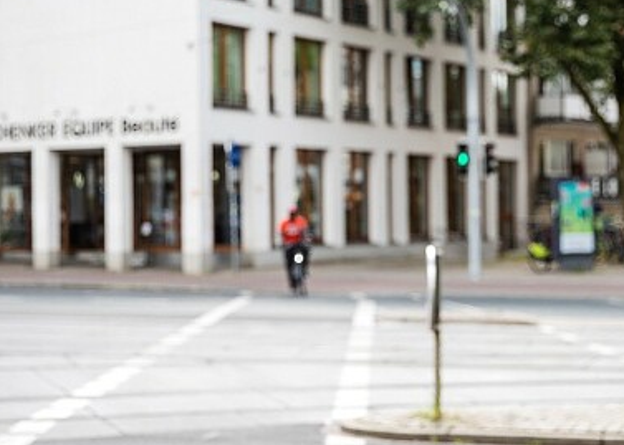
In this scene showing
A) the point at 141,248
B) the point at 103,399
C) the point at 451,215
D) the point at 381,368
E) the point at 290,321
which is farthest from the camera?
the point at 451,215

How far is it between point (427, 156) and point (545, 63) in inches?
487

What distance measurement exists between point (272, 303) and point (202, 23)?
39.5ft

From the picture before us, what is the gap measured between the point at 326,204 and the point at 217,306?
55.9 feet

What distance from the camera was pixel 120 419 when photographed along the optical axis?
12862mm

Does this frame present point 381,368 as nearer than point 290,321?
Yes

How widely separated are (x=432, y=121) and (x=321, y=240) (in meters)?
7.78

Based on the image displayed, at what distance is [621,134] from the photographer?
1580 inches

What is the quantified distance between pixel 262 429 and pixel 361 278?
80.3 feet

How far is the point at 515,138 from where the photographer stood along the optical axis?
5664cm

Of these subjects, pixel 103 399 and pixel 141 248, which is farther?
pixel 141 248

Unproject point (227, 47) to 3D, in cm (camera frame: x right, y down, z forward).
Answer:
(-219, -455, 3944)

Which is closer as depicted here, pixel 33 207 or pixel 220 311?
pixel 220 311

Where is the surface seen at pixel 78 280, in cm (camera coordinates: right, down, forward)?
(-535, 133, 3510)

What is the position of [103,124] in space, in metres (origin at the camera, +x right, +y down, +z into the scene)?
(-5.39, -2.52, 39.39)

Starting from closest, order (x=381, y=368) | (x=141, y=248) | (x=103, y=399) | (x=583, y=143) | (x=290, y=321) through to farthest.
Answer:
(x=103, y=399) → (x=381, y=368) → (x=290, y=321) → (x=141, y=248) → (x=583, y=143)

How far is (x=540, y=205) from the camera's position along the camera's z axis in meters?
59.9

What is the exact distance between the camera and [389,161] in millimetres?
47264

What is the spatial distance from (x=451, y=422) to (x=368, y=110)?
34.4 m

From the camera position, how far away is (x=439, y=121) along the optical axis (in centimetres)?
4975

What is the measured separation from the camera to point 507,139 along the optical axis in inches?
2201

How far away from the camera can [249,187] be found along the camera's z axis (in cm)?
4007

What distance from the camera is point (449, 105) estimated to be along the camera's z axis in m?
50.9
